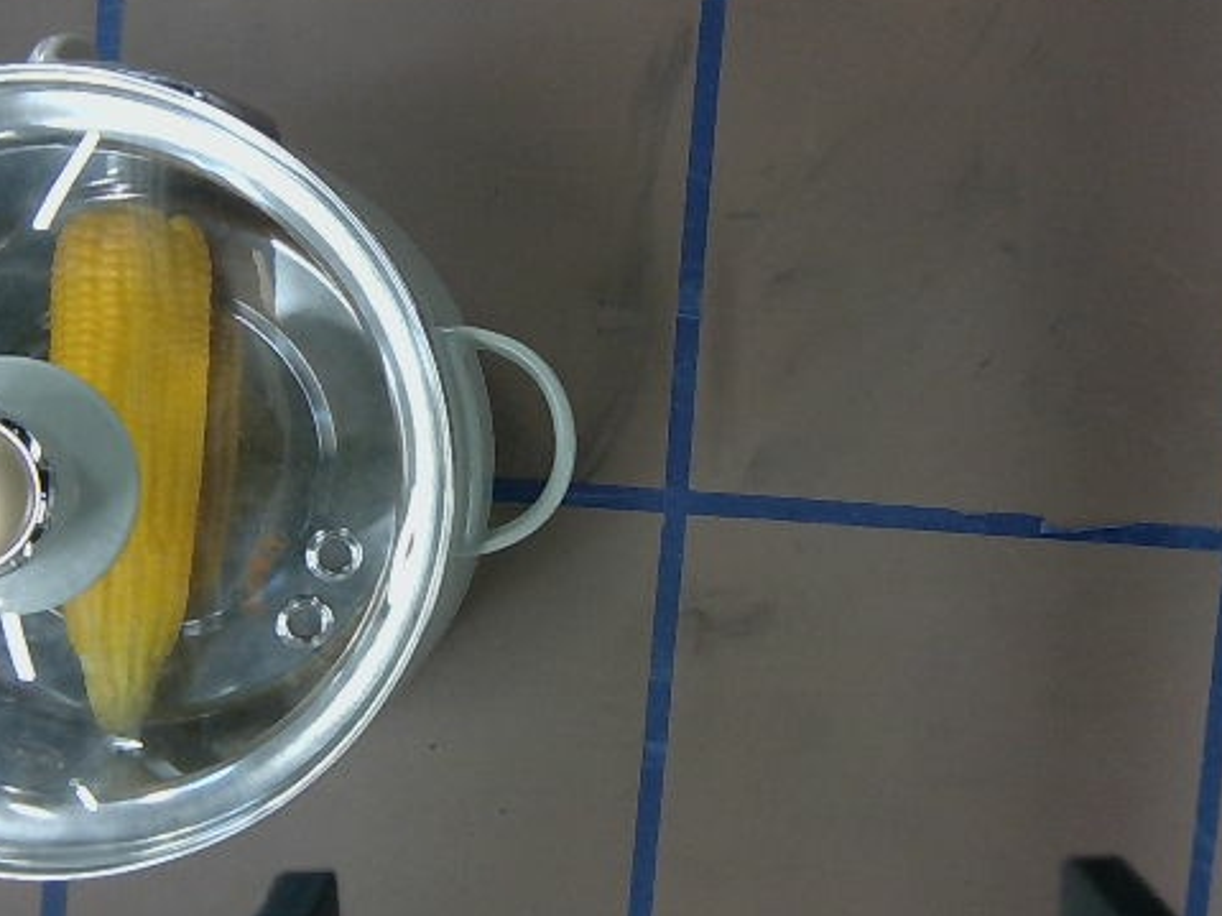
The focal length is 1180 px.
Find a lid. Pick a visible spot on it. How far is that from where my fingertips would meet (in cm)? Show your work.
Where the fingertips would meet: pixel (692, 887), depth ≈ 16.0 cm
Lid: pixel (118, 465), depth ≈ 31.6 cm
Forward = object depth - fingertip depth = 31.6 - 16.0 = 15.6 cm
Right of the fingertips ≈ -14.3 cm
Down from the fingertips ≈ -5.4 cm
Distance = √(forward² + right² + down²) = √(15.6² + (-14.3)² + (-5.4)²) = 21.8 cm
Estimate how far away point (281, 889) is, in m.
0.138
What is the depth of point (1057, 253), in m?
0.484
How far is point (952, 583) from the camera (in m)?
0.489
